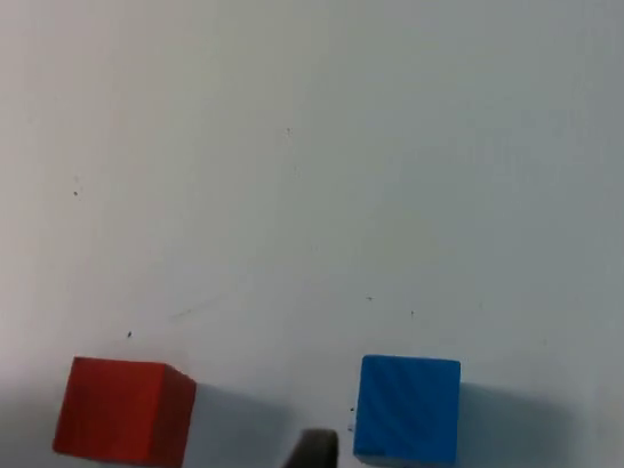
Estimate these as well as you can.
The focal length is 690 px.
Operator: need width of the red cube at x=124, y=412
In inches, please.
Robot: 2.6
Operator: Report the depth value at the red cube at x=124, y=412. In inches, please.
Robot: 13.7
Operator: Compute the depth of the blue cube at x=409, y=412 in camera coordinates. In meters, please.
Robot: 0.334
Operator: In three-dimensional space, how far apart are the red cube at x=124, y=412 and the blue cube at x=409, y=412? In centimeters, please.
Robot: 14.2
